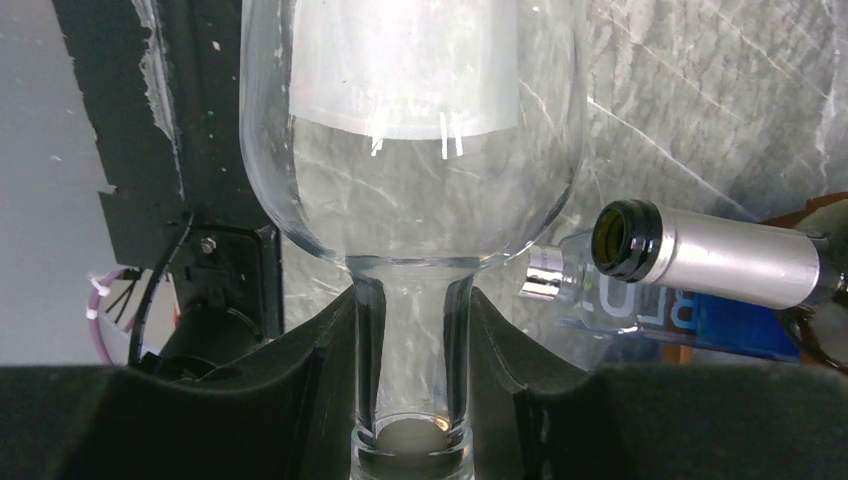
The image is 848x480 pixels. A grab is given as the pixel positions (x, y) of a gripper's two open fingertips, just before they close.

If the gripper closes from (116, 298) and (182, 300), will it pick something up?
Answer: Yes

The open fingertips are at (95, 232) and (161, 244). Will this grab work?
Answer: No

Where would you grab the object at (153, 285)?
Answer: [[130, 295], [170, 302]]

